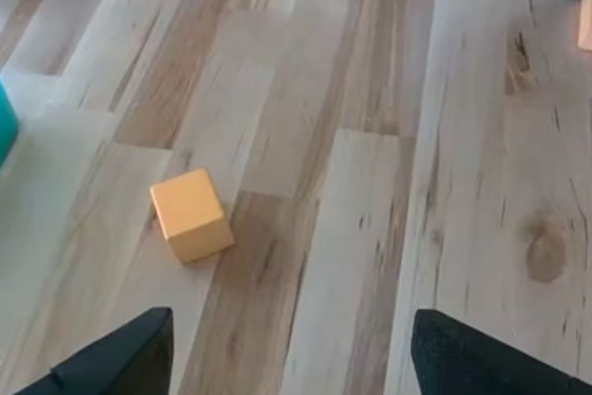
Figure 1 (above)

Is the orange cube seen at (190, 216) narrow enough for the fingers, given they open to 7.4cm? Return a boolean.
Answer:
true
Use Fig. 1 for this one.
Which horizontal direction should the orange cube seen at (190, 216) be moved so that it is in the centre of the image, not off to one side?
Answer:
right
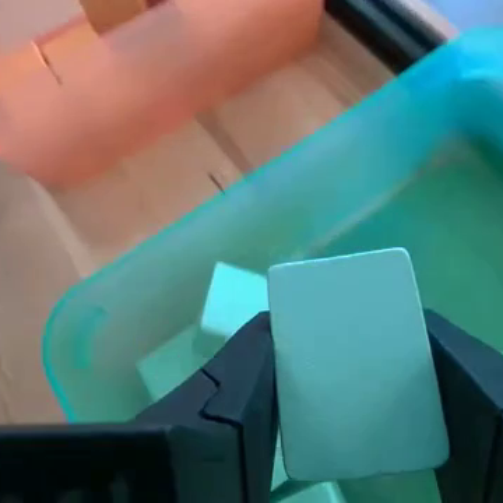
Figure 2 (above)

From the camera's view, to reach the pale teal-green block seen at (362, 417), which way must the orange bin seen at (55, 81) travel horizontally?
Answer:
right
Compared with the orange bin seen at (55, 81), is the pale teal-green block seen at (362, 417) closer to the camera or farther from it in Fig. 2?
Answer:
closer
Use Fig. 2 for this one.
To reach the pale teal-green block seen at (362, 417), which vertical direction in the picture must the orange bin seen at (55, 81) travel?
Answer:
down
